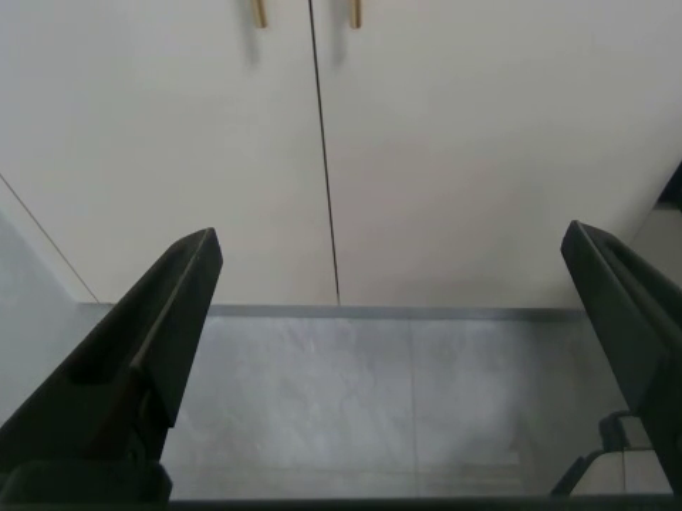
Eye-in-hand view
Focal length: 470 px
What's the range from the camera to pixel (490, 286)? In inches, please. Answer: around 26.9 inches
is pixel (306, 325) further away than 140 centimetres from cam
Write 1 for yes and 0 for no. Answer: 0
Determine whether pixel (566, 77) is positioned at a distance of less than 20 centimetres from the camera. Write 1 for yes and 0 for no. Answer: 0
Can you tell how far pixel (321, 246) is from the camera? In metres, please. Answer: around 0.627 metres
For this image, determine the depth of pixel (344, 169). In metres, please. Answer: around 0.528 metres
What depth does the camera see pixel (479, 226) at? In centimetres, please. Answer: around 58.9 centimetres
